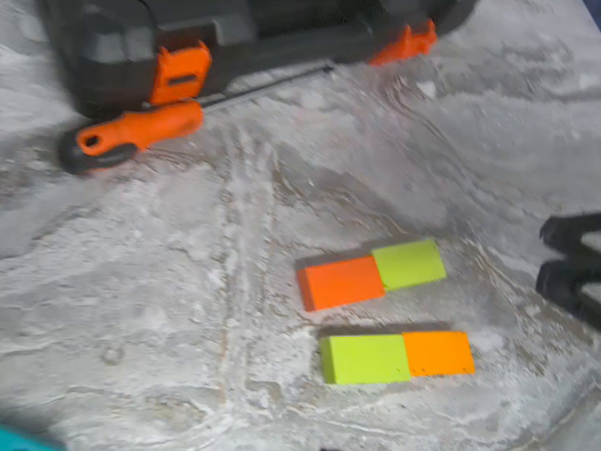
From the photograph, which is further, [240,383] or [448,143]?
[448,143]

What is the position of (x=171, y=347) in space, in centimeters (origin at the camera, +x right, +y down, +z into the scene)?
(-8.5, 7.4, 27.6)

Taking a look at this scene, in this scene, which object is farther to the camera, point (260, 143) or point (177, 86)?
point (260, 143)

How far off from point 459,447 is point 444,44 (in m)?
0.351

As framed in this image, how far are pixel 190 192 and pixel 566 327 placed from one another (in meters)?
0.340

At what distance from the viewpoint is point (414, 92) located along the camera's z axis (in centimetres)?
45.7

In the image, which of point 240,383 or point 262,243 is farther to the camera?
point 262,243

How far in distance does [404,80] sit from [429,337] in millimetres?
225

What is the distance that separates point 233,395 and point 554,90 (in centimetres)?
46.6

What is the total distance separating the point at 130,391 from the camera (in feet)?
0.838

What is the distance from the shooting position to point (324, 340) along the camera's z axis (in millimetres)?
323

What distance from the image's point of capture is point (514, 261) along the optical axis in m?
0.444

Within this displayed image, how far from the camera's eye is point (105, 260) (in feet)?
0.886

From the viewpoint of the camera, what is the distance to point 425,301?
0.386 metres

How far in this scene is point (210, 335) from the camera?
29.1 centimetres

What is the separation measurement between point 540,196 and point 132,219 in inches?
15.10

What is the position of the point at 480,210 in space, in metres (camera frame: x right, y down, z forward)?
(0.148, -0.012, 0.444)

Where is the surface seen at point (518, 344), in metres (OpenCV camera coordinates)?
(0.166, 0.090, 0.416)

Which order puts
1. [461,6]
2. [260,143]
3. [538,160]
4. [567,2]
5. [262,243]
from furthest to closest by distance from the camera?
[567,2] → [538,160] → [461,6] → [260,143] → [262,243]

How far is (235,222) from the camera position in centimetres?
32.6

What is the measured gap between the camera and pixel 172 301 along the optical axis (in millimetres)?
285

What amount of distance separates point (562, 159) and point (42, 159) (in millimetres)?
489

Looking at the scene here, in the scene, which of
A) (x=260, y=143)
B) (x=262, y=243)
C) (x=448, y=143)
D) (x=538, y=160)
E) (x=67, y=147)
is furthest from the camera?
(x=538, y=160)
